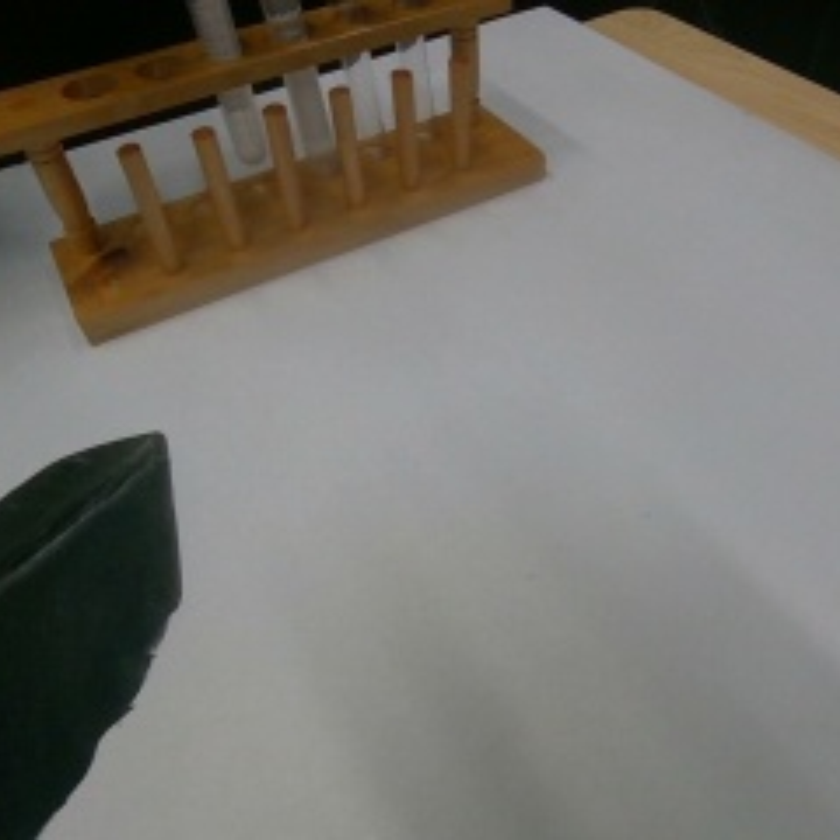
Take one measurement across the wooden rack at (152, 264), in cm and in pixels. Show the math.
Real size ≈ 20.2 cm
Edge pixels: (59, 214), (478, 100)
Size in pixels = sqrt((478 - 59)^2 + (214 - 100)^2) = 434 px
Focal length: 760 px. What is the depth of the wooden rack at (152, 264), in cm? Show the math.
Depth = focal length * real size / size in pixels = 760 * 20.2 / 434 = 35.4 cm
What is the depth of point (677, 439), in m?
0.286
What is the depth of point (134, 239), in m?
0.356
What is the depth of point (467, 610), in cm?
24.3
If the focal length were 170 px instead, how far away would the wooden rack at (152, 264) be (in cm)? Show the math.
Depth = focal length * real size / size in pixels = 170 * 20.2 / 434 = 7.9 cm
